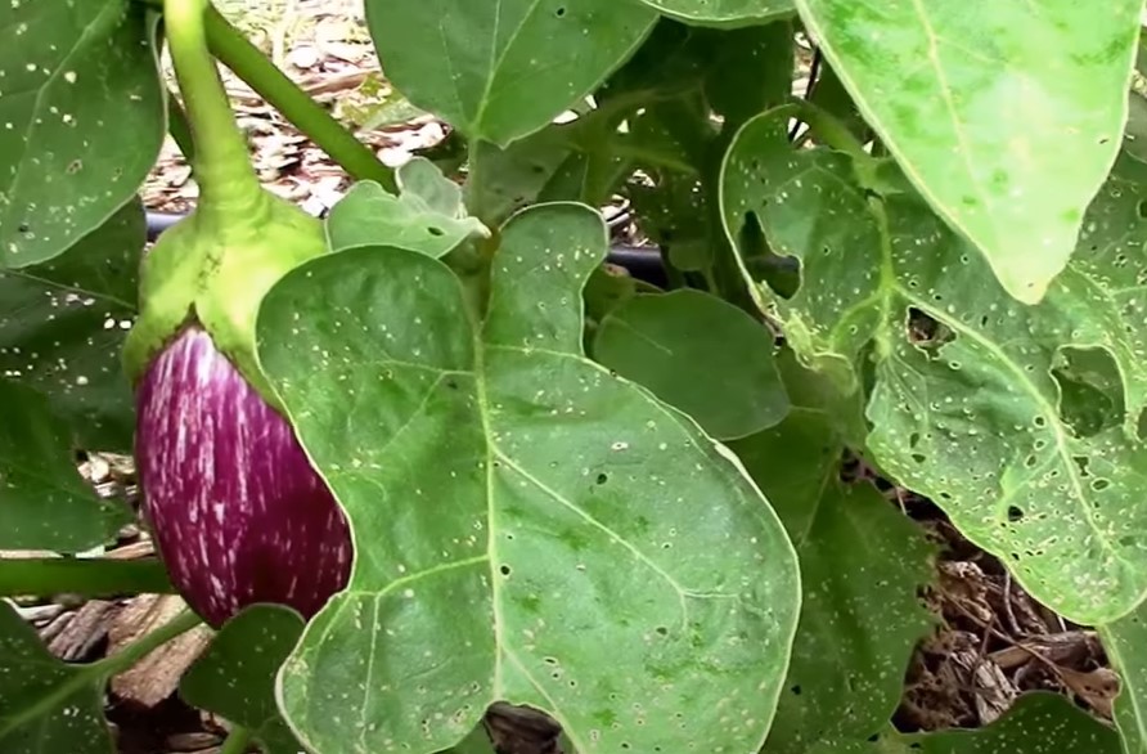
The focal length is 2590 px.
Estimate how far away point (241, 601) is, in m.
0.968
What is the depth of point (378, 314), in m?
0.918
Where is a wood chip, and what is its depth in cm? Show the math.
Pixel: (162, 658)
Endpoints: (144, 707), (163, 595)
Size in the image = sqrt((163 - 144)**2 + (707 - 595)**2) = 114 px
Physical size ~ 6.5 cm
Depth = focal length * physical size / size in the image = 2590 * 6.5 / 114 = 147.7 cm
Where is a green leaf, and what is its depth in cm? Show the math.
Pixel: (848, 618)
Endpoints: (835, 749), (866, 484)
Size in the image = sqrt((866 - 835)**2 + (749 - 484)**2) = 267 px
Physical size ~ 11.8 cm
Depth = focal length * physical size / size in the image = 2590 * 11.8 / 267 = 114.5 cm
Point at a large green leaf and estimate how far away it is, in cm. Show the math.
Pixel: (998, 737)
Endpoints: (761, 753), (1114, 730)
Size in the image = sqrt((1114 - 761)**2 + (753 - 730)**2) = 354 px
Physical size ~ 15.4 cm
Depth = focal length * physical size / size in the image = 2590 * 15.4 / 354 = 112.7 cm
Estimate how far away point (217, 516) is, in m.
0.936
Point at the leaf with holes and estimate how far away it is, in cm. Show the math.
Pixel: (696, 360)
Endpoints: (611, 314), (786, 407)
Size in the image = sqrt((786 - 611)**2 + (407 - 314)**2) = 198 px
Physical size ~ 7.9 cm
Depth = focal length * physical size / size in the image = 2590 * 7.9 / 198 = 103.3 cm
